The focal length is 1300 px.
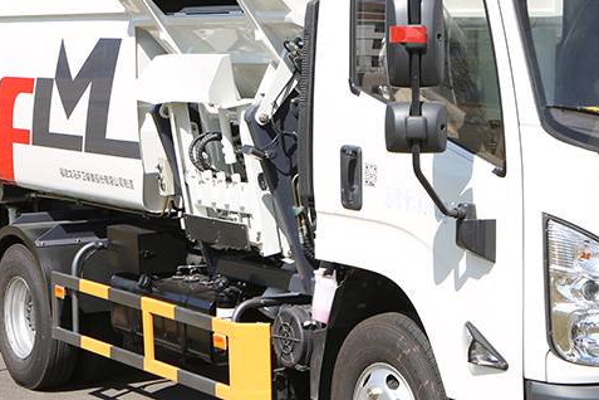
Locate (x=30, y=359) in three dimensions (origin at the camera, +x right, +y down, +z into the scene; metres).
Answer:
(-1.63, 0.97, 8.15)

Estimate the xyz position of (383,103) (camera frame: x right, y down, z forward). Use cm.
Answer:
(34, -39, 534)

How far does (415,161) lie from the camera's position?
4679 millimetres

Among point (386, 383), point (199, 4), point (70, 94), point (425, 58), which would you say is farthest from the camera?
point (70, 94)

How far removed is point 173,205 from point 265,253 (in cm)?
98

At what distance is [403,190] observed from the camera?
17.1ft

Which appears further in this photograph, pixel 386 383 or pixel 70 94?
pixel 70 94

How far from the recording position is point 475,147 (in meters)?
4.88

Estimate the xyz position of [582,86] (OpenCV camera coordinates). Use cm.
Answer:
(105, -42, 480)

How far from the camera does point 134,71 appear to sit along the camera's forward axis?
715 centimetres

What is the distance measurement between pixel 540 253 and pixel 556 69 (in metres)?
0.70

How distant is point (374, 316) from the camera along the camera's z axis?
5.56 m

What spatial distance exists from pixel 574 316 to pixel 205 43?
2856 millimetres

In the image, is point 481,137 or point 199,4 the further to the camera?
point 199,4

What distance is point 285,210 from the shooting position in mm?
6347

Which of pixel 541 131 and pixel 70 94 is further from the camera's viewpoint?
pixel 70 94

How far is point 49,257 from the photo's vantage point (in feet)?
26.2

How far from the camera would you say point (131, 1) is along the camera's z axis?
276 inches

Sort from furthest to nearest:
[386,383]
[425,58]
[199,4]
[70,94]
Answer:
[70,94], [199,4], [386,383], [425,58]

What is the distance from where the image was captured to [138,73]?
714cm

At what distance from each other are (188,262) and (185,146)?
814 mm

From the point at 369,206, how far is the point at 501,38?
39.3 inches

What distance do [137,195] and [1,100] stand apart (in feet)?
5.75
